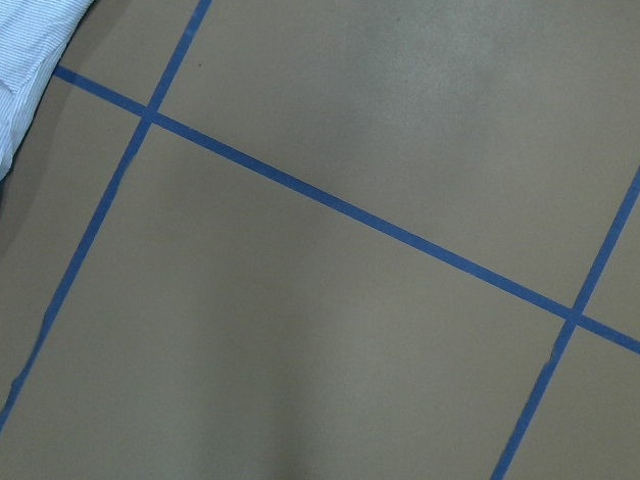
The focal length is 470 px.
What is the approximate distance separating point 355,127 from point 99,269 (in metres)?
0.250

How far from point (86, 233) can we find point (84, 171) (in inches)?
2.10

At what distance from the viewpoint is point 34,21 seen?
39.2 centimetres

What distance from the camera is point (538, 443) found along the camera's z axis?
15.80 inches

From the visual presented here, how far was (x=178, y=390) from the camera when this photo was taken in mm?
402

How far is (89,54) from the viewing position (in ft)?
1.323

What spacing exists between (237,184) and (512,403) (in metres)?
0.300

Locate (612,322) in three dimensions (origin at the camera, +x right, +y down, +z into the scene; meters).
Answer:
(0.249, 0.070, 0.401)

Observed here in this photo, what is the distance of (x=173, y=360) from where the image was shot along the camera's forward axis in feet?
1.318

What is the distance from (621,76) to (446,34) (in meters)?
0.154

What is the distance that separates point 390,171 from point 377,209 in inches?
1.38

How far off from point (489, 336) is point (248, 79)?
30.0 cm

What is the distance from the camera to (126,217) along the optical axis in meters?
0.402

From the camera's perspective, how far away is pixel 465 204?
402 millimetres

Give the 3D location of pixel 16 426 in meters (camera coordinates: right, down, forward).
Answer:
(-0.259, 0.159, 0.401)

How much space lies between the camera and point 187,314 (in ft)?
1.319

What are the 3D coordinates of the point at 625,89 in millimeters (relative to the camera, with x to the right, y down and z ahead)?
(261, -129, 402)

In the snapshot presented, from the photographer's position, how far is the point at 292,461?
401mm
